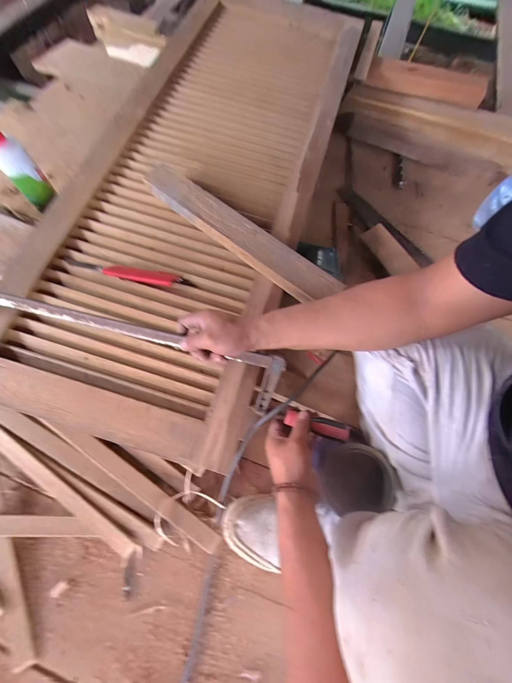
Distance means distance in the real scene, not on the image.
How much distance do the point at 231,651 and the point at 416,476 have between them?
1.326ft

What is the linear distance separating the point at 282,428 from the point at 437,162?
38.04 inches

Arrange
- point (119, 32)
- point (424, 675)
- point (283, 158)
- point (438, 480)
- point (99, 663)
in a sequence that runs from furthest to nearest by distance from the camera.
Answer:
1. point (119, 32)
2. point (283, 158)
3. point (99, 663)
4. point (438, 480)
5. point (424, 675)

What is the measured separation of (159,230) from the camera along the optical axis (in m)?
0.551

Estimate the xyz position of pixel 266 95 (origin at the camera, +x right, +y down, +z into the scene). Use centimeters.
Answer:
(2.8, -65.0, 69.9)

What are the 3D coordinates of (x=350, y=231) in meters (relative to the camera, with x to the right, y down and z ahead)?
(0.256, -0.298, 0.720)

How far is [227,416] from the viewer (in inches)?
17.11

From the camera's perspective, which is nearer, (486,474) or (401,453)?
(486,474)

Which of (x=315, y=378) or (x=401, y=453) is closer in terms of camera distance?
(x=401, y=453)

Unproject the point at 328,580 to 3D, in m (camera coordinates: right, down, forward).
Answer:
(0.074, 0.246, 0.273)

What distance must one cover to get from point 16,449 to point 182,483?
0.297 meters

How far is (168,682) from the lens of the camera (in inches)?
15.97

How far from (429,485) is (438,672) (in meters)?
0.335

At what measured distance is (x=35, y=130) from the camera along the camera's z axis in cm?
82.1

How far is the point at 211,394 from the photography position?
1.478 feet

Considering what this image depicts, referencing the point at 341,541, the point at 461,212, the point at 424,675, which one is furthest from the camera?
the point at 461,212

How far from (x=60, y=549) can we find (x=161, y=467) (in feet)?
0.672

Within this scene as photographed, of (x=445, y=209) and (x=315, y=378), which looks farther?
(x=445, y=209)

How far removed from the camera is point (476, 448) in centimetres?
32.6

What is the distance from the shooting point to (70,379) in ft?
1.433

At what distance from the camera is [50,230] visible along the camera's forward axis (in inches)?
20.85

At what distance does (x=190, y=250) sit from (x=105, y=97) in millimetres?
808

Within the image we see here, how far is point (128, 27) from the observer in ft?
3.108
